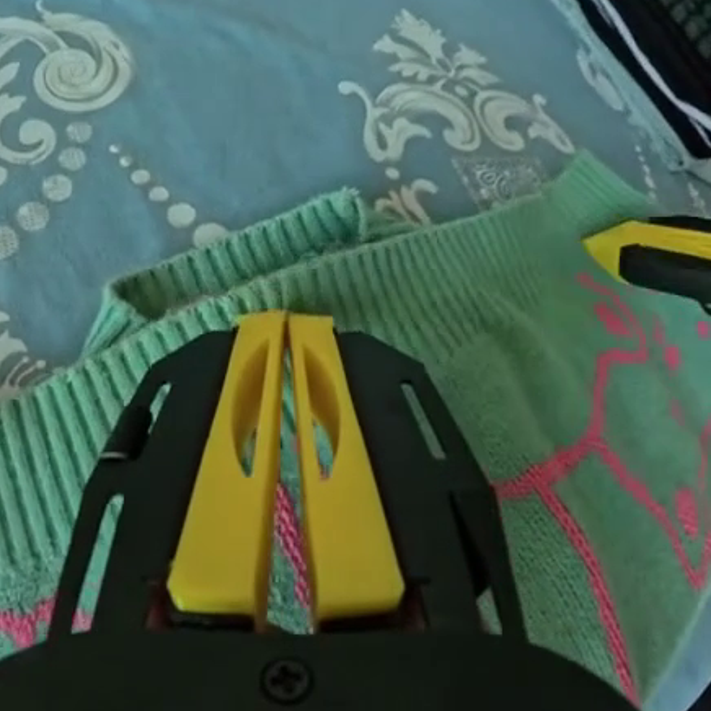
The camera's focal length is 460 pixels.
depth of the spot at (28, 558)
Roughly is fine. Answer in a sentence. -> I'd estimate 19 centimetres.
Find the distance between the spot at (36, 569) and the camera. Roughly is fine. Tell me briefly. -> Depth: 19 centimetres.
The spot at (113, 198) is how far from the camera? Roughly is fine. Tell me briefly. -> About 29 centimetres from the camera.
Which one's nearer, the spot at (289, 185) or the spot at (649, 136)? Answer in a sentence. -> The spot at (289, 185) is closer.
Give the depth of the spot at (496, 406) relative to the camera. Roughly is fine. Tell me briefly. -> Close to 33 centimetres.
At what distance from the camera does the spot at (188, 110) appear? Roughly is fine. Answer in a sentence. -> I'd estimate 33 centimetres.
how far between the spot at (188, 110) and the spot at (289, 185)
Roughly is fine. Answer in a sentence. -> That's roughly 11 centimetres.
